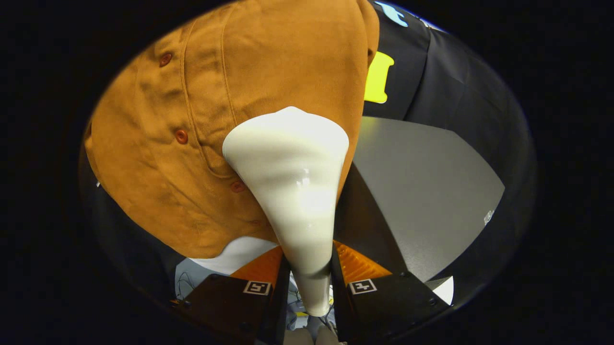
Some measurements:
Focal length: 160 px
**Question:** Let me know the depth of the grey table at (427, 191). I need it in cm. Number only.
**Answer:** 15.7

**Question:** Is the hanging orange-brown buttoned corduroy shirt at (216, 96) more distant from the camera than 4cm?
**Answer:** yes

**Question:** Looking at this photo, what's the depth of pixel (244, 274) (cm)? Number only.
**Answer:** 7.1

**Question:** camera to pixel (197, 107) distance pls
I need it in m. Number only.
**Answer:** 0.090

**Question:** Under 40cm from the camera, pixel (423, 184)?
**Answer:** yes

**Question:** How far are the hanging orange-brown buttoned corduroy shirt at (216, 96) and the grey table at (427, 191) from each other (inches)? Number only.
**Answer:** 9.8

